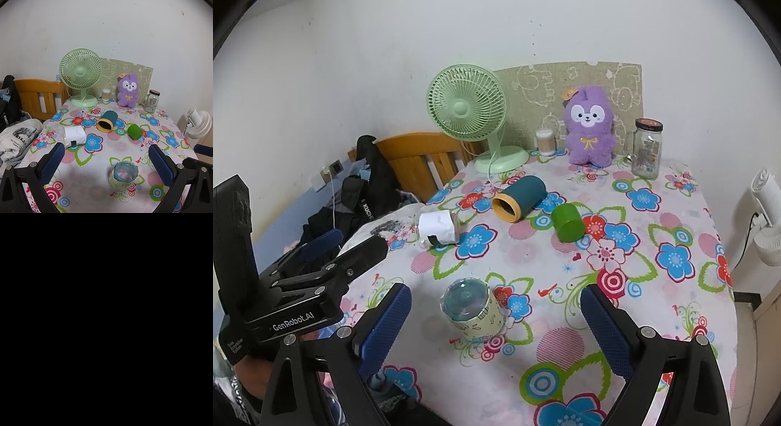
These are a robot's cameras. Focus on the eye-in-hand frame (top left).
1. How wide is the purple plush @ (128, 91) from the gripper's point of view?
12.9 centimetres.
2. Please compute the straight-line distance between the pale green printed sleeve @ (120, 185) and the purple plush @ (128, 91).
52.4 centimetres.
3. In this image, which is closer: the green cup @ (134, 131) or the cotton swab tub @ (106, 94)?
The green cup.
